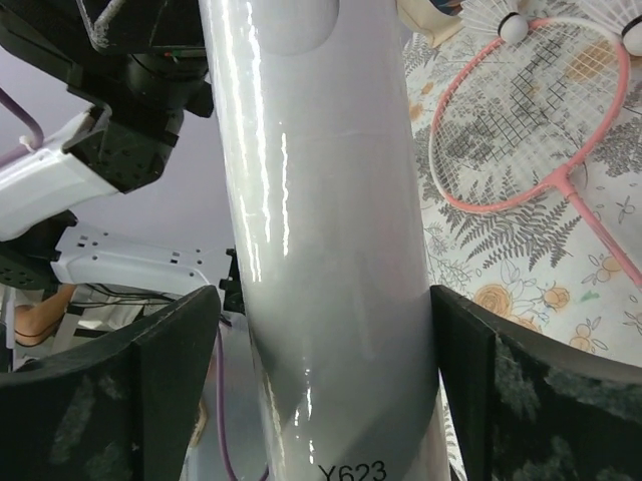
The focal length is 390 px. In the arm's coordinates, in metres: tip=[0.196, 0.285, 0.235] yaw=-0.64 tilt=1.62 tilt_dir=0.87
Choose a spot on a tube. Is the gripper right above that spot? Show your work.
Tube: at (308, 80)
Spot straight below the gripper: (606, 420)
Gap right in the image ≈ 0.060 m, ignoring height (the point only appears left of the landing spot because of the viewpoint)
Gap up in the image ≈ 0.013 m
Image right, in the arm's axes = (cos(yaw), sin(yaw)) = (cos(-0.64), sin(-0.64)) = (0.802, -0.597)
Image up, in the arm's axes = (-sin(yaw), cos(yaw)) = (0.597, 0.802)
Move = gap right · image right + gap up · image up = 0.060 · (0.802, -0.597) + 0.013 · (0.597, 0.802) = (0.056, -0.025) m
Target = tip + move = (0.196, 0.285) + (0.056, -0.025) = (0.252, 0.260) m
Length of the move = √(0.056² + (-0.025)²) = 0.061 m
Lined up (within 0.02 m)? 0.061 ≥ 0.02, so no
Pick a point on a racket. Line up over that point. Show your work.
Racket: at (523, 115)
Spot straight below the gripper: (606, 420)
Gap right in the image ≈ 0.065 m, ignoring height (the point only appears left of the landing spot because of the viewpoint)
Gap up in the image ≈ 0.273 m
Image right, in the arm's axes = (cos(yaw), sin(yaw)) = (cos(-0.64), sin(-0.64)) = (0.802, -0.597)
Image up, in the arm's axes = (-sin(yaw), cos(yaw)) = (0.597, 0.802)
Move = gap right · image right + gap up · image up = 0.065 · (0.802, -0.597) + 0.273 · (0.597, 0.802) = (0.215, 0.180) m
Target = tip + move = (0.196, 0.285) + (0.215, 0.180) = (0.411, 0.465) m
Length of the move = √(0.215² + 0.180²) = 0.280 m
Lined up before moving (within 0.02 m)? 0.280 ≥ 0.02, so no
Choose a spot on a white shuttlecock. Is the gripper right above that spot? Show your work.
White shuttlecock: at (489, 17)
Spot straight below the gripper: (606, 420)
Gap right in the image ≈ 0.101 m, ignoring height (the point only appears left of the landing spot because of the viewpoint)
Gap up in the image ≈ 0.390 m
Image right, in the arm's axes = (cos(yaw), sin(yaw)) = (cos(-0.64), sin(-0.64)) = (0.802, -0.597)
Image up, in the arm's axes = (-sin(yaw), cos(yaw)) = (0.597, 0.802)
Move = gap right · image right + gap up · image up = 0.101 · (0.802, -0.597) + 0.390 · (0.597, 0.802) = (0.314, 0.252) m
Target = tip + move = (0.196, 0.285) + (0.314, 0.252) = (0.510, 0.537) m
Length of the move = √(0.314² + 0.252²) = 0.403 m
Lined up (within 0.02 m)? 0.403 ≥ 0.02, so no
